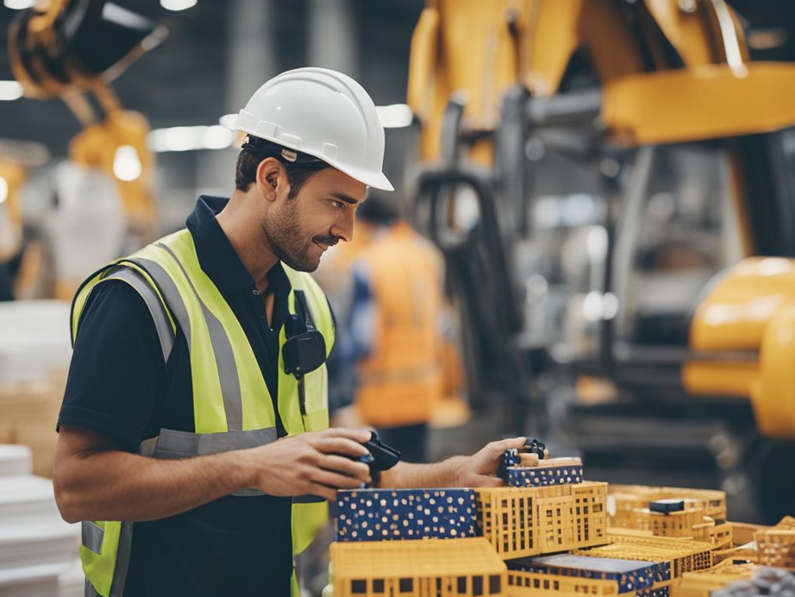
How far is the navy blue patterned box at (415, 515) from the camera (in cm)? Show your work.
Endpoints: (333, 517), (478, 512)
Actual size ≈ 31.4 cm
Size in the image = √((478 − 333)² + (517 − 512)²) = 145 px
Focal length ≈ 1030 px
Depth = focal length × actual size ÷ size in the image = 1030 × 31.4 ÷ 145 = 223.0 cm
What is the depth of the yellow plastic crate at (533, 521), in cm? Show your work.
Endpoints: (479, 524), (606, 516)
Actual size ≈ 28.9 cm
Size in the image = √((606 − 479)² + (524 − 516)²) = 127 px
Depth = focal length × actual size ÷ size in the image = 1030 × 28.9 ÷ 127 = 234.4 cm
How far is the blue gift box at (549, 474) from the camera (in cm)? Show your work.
Endpoints: (506, 477), (583, 475)
Actual size ≈ 17.9 cm
Size in the image = √((583 − 506)² + (477 − 475)²) = 77 px
Depth = focal length × actual size ÷ size in the image = 1030 × 17.9 ÷ 77 = 239.4 cm
